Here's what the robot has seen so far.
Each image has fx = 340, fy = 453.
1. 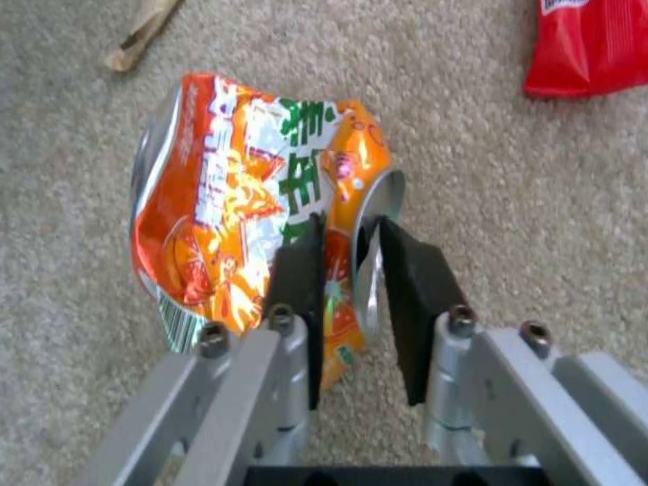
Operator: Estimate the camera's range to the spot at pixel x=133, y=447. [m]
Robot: 0.057 m
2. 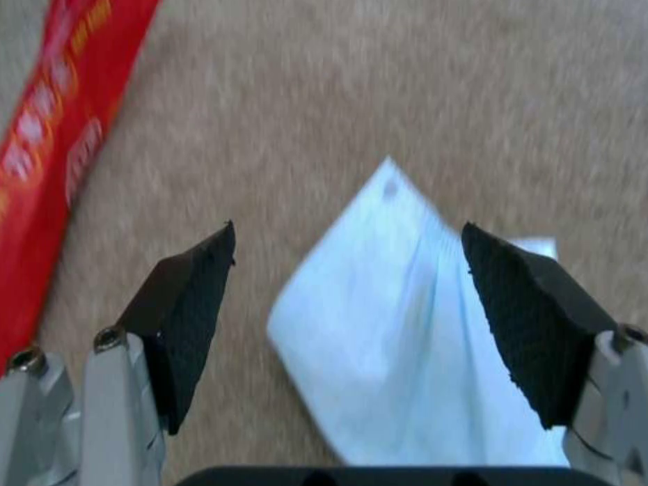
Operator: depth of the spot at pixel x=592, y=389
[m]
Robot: 0.079 m
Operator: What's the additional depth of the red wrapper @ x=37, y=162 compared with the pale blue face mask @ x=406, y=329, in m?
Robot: 0.032 m
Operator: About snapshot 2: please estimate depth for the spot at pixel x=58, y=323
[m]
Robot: 0.178 m
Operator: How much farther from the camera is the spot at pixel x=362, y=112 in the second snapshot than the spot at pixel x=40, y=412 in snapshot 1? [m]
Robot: 0.079 m
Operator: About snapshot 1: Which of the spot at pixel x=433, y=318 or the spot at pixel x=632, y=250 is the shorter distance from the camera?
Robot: the spot at pixel x=433, y=318
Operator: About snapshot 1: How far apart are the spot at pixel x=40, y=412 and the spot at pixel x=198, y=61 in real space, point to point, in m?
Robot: 0.154 m
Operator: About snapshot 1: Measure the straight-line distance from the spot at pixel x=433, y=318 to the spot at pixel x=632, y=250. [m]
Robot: 0.116 m
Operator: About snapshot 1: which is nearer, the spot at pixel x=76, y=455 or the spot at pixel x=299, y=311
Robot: the spot at pixel x=299, y=311
